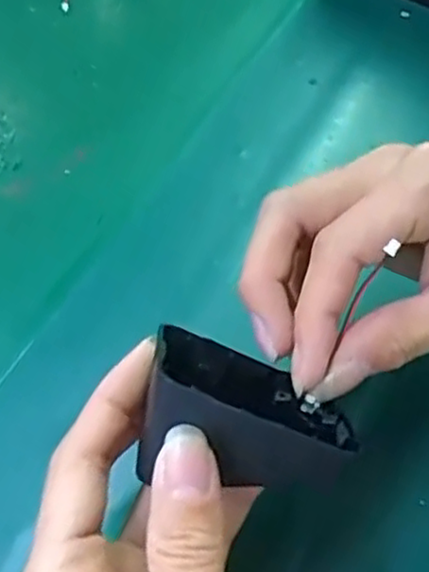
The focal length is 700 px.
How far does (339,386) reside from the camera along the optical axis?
22.3 centimetres

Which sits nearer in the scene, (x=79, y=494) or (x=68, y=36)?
(x=79, y=494)

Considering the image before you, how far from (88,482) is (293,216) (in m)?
0.104

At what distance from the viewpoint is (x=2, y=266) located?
37.0cm

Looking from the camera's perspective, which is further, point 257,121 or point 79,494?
point 257,121

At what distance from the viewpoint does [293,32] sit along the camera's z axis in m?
0.436

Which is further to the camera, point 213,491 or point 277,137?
point 277,137

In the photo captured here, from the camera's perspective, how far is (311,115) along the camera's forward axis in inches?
15.15

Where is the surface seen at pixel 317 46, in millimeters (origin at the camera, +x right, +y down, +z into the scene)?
(63, -146, 418)

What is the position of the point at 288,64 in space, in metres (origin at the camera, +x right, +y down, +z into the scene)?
(0.045, -0.135, 0.419)

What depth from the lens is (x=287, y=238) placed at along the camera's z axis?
0.232 m

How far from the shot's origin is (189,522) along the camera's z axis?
19.7 cm

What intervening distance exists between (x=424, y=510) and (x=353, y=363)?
0.108 meters

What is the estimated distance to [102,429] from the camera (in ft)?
0.733

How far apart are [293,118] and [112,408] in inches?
8.67

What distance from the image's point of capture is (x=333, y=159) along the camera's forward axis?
0.370 metres

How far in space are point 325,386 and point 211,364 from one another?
37mm

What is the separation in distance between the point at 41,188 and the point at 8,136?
0.042m

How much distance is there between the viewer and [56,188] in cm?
38.3

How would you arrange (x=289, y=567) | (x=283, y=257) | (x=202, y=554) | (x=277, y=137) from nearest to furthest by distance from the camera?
(x=202, y=554), (x=283, y=257), (x=289, y=567), (x=277, y=137)

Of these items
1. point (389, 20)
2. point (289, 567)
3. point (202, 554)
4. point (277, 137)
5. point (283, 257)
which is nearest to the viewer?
point (202, 554)

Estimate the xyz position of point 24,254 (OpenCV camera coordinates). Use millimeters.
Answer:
(-98, -17, 371)
